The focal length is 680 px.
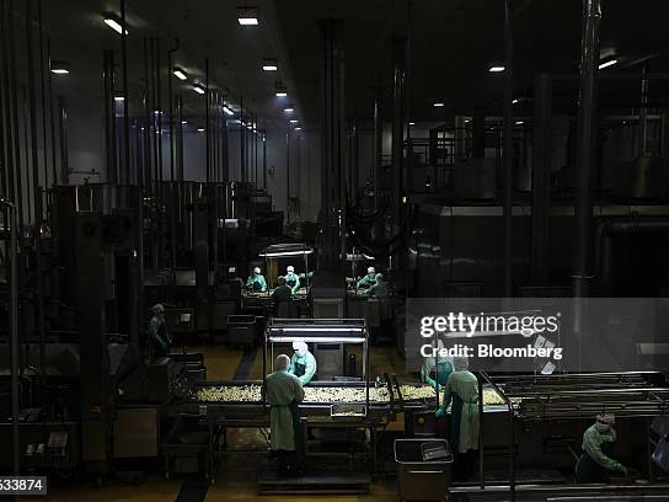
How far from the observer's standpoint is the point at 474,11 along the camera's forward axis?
9.32 m

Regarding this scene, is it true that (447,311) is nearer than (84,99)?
Yes

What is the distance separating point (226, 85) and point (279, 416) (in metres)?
12.6

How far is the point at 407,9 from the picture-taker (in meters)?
9.33

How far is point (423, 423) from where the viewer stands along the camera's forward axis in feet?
23.0

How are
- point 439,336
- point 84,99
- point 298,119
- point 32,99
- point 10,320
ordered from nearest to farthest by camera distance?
point 10,320 < point 32,99 < point 439,336 < point 84,99 < point 298,119

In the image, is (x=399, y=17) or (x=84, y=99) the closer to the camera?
(x=399, y=17)

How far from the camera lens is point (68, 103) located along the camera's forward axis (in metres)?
20.6

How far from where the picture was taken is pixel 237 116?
2594 centimetres

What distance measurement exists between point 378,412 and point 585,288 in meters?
2.36

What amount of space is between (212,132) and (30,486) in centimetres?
2485

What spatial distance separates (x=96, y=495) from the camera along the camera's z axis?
674 cm

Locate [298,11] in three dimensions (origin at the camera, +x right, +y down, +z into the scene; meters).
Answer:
(-0.49, -3.20, 9.14)

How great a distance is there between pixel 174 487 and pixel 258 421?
1.07 meters

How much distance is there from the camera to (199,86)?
17754 mm

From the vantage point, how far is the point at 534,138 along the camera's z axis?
7617 mm

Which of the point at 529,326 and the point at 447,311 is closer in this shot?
the point at 529,326

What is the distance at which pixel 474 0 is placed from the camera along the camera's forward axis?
8.80 metres

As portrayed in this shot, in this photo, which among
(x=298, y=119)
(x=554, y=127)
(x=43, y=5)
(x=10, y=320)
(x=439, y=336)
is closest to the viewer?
(x=10, y=320)

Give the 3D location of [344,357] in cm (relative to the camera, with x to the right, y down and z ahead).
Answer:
(14, 138, 887)

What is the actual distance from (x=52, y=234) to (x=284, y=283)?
189 inches

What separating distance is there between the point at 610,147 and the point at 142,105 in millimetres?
15227

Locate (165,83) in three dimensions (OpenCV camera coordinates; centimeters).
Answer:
(-414, -411, 1677)
